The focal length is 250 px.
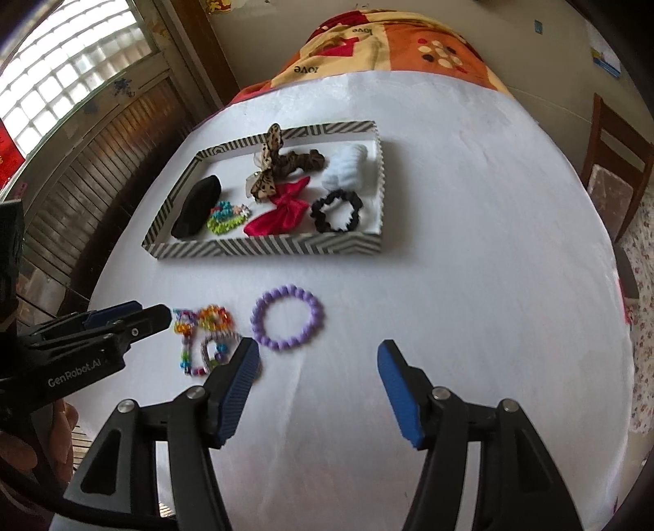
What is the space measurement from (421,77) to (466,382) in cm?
49.5

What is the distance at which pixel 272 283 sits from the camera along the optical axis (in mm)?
261

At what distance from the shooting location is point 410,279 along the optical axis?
22.9 cm

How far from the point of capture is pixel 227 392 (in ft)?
0.26

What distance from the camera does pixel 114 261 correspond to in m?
0.37

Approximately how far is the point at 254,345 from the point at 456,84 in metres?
0.53

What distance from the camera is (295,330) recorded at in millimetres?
231

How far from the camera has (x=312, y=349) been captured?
219 millimetres

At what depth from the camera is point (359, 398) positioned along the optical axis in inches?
7.49

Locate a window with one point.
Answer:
(61,81)

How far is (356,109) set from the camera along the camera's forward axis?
35.7 cm

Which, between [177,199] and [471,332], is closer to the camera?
[471,332]

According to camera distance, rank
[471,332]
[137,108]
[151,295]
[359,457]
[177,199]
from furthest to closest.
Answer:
1. [137,108]
2. [177,199]
3. [151,295]
4. [471,332]
5. [359,457]

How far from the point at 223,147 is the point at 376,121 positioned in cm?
27.3

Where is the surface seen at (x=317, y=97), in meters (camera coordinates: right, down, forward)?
(0.003, -0.344, 0.385)

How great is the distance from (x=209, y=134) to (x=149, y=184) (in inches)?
9.46

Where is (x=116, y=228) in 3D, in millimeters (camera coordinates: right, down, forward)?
(-498, -126, 469)

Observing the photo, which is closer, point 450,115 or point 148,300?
point 148,300

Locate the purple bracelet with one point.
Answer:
(286, 291)
